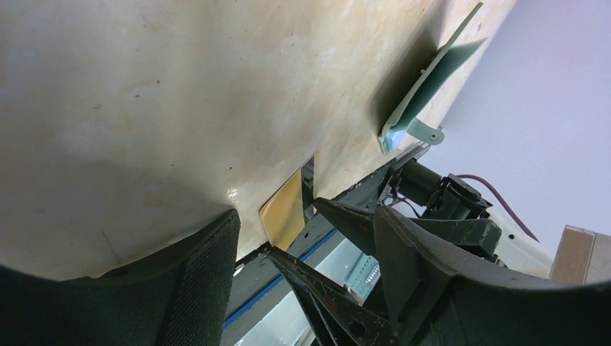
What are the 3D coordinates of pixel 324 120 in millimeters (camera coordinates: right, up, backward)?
(8, 29, -175)

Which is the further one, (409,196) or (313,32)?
(409,196)

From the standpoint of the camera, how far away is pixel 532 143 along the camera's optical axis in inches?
26.54

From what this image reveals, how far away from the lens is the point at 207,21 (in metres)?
0.079

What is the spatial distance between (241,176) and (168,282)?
69 mm

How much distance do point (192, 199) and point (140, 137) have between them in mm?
39

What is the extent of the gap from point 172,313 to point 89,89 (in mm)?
53

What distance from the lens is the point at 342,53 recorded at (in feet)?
0.484

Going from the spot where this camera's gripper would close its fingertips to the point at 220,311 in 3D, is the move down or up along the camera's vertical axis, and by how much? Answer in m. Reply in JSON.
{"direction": "down", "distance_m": 0.030}

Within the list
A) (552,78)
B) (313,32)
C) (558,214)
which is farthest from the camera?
(558,214)

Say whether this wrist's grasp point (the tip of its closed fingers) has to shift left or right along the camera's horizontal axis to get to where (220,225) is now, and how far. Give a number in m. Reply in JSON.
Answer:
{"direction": "left", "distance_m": 0.034}

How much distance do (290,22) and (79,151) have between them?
0.074 m

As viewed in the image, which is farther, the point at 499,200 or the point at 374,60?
the point at 499,200

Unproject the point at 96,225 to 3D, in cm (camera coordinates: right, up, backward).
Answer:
(-6.0, -1.5, -8.7)

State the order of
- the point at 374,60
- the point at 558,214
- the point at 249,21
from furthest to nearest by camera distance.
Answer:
the point at 558,214 > the point at 374,60 > the point at 249,21

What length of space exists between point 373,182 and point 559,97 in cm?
51.3

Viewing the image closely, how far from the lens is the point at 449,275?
0.073 meters

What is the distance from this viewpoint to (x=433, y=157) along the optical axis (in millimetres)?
801

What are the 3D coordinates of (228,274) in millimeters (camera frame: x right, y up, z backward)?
(-32, -40, -121)

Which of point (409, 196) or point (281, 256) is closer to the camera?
point (281, 256)

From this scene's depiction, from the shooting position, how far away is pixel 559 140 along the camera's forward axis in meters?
0.648

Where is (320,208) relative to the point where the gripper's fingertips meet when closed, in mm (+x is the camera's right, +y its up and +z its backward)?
(8, -8, -87)

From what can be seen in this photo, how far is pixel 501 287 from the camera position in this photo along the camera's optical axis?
53mm

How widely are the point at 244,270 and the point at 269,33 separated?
153 mm

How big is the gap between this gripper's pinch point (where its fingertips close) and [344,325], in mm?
67

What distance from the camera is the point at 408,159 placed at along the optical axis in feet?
1.688

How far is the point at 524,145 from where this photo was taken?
2.244 ft
